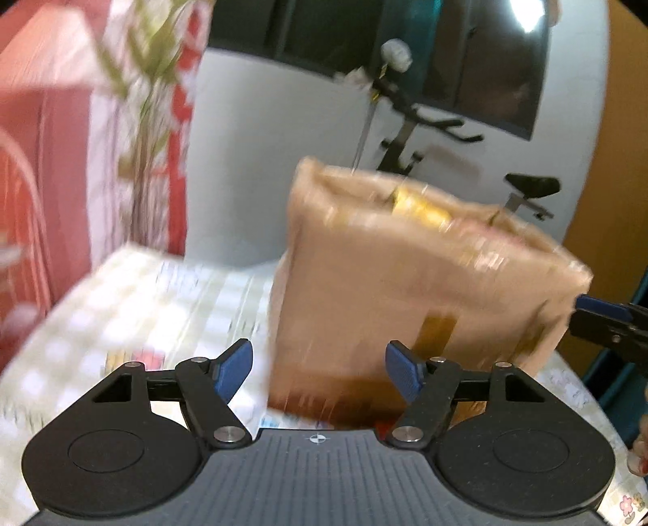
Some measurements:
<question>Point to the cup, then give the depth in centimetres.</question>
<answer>The camera can't see the cup from here.</answer>
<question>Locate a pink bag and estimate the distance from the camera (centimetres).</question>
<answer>I can't spot any pink bag.</answer>
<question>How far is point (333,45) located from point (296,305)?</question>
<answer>165.6 cm.</answer>
